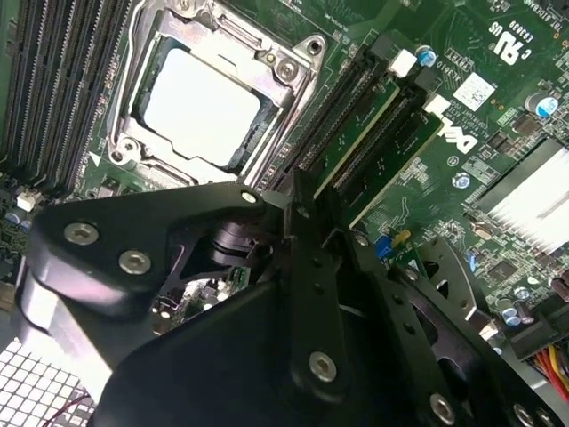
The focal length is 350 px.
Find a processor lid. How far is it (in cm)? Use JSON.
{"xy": [202, 107], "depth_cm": 15.2}
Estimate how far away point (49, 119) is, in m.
0.168
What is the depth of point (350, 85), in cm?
14.8
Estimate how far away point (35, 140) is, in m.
0.173
